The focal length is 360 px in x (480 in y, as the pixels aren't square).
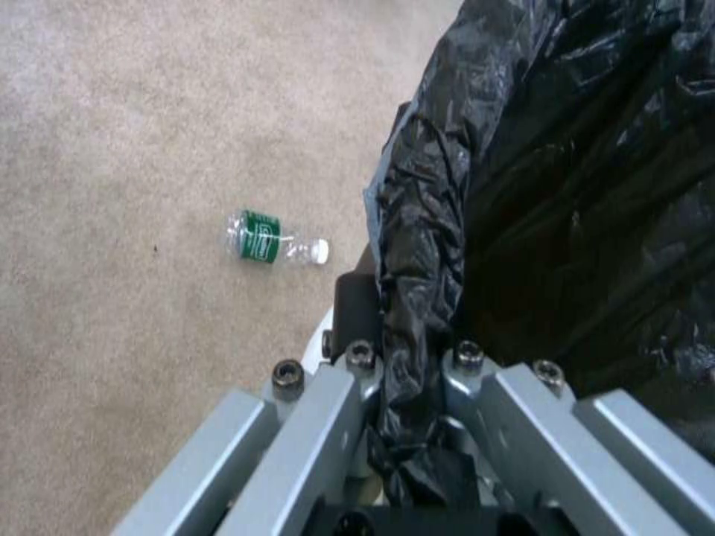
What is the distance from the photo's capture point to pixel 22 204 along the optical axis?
1.586 feet

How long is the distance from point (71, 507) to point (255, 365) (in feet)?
0.737

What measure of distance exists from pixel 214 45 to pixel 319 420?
878mm

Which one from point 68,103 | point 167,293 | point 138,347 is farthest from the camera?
point 68,103

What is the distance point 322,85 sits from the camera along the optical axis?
0.902 metres

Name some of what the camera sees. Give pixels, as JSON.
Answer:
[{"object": "clear green-labelled bottle", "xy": [272, 240]}]

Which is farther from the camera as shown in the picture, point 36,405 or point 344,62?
point 344,62

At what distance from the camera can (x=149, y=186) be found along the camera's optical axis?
1.883 feet

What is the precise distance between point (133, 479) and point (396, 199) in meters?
0.438

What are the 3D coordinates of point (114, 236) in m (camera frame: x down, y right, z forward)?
(-0.034, -0.349, 0.515)

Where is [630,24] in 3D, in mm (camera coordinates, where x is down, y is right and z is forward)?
(-76, 113, 149)

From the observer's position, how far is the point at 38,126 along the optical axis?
542mm

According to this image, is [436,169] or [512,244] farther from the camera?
[512,244]

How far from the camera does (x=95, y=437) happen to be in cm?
40.4

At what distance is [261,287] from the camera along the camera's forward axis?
0.576 meters

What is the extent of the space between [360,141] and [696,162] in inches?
28.86

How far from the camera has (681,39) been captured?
0.504 feet

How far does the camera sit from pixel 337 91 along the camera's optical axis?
0.914 m
